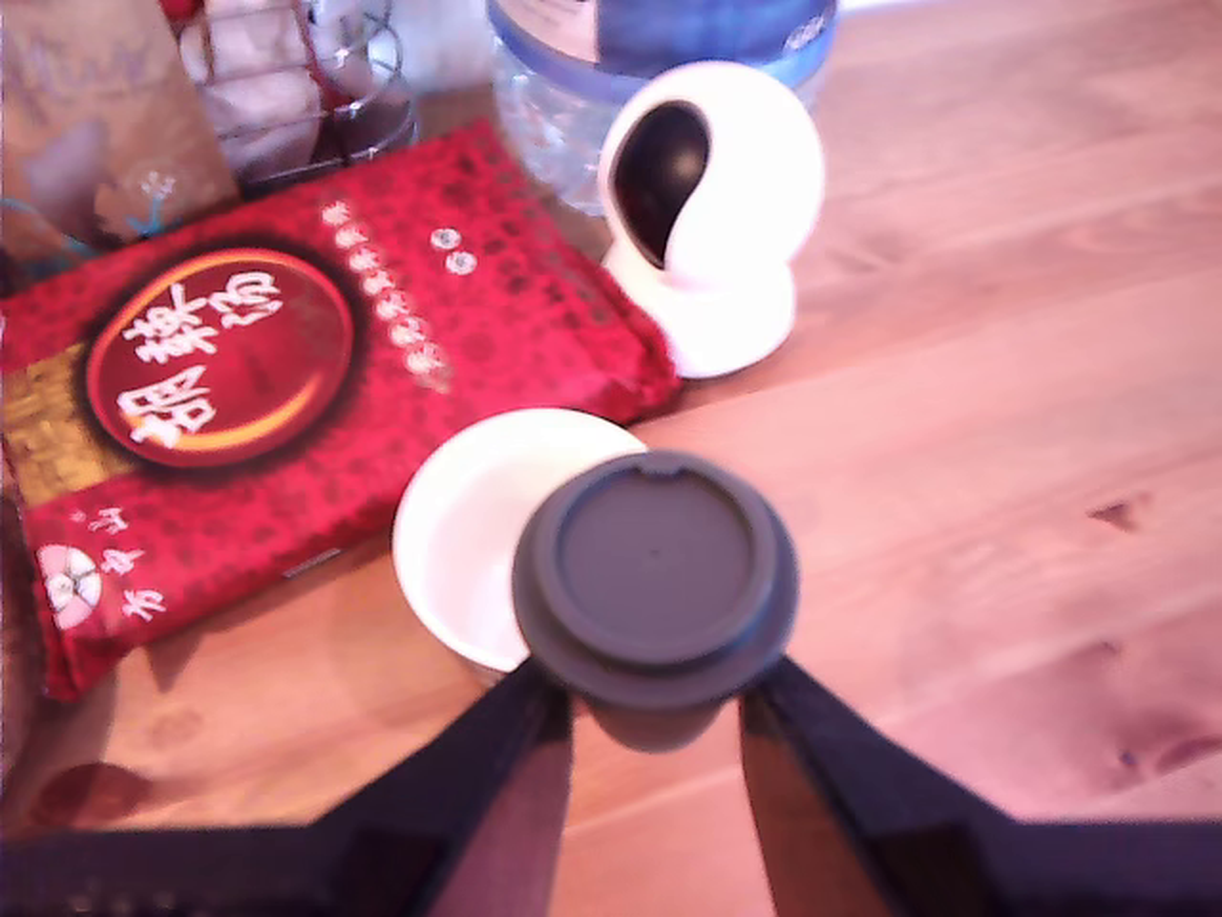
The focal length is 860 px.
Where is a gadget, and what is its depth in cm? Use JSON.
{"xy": [711, 211], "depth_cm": 28.7}
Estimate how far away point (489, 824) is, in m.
0.08
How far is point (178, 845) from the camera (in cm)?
5.6
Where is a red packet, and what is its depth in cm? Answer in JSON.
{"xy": [268, 383], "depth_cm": 30.5}
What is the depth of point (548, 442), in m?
0.26
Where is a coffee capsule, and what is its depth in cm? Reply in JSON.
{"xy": [653, 574], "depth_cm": 9.3}
